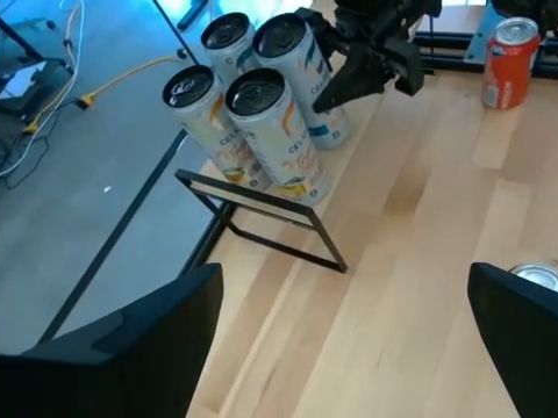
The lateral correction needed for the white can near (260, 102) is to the left.
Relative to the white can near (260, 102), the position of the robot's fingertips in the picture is lower.
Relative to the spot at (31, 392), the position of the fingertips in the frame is higher.
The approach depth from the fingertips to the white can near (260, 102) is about 8.9 inches.
